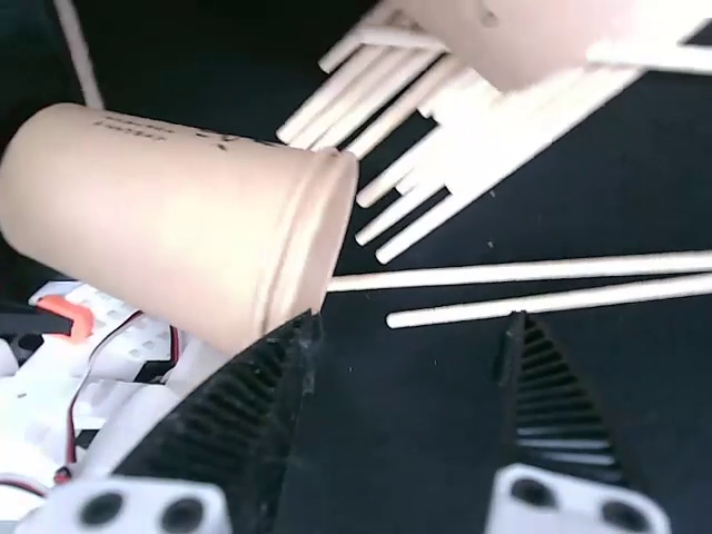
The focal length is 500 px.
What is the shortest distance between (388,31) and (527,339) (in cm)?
10.5

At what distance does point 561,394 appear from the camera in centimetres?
9.6

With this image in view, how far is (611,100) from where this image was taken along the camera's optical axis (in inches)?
6.73

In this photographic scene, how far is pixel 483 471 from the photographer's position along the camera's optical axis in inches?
10.22

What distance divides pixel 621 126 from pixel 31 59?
206 millimetres

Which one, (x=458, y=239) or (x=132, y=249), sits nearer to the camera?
(x=132, y=249)

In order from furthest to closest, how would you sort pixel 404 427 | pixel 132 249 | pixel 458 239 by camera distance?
pixel 404 427 → pixel 458 239 → pixel 132 249

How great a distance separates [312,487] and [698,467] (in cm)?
19.7

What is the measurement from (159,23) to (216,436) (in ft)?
0.46

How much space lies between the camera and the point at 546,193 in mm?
188

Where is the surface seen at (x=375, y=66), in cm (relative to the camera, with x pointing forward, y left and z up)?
(16.7, -0.9, 6.4)

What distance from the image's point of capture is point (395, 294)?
0.693 ft

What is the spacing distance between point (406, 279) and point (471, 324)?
0.120ft

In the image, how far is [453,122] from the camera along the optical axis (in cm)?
17.5

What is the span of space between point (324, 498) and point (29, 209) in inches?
8.08

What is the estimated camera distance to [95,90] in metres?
0.18

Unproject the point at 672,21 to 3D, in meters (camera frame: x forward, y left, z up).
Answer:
(0.158, -0.101, 0.074)

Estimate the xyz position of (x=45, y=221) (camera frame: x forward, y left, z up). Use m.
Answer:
(0.156, 0.093, 0.012)

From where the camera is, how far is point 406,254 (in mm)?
202

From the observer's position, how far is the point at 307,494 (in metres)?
0.27

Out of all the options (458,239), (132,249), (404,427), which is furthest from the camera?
(404,427)

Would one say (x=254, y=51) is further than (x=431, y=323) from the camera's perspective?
No

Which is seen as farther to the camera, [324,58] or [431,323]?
[431,323]
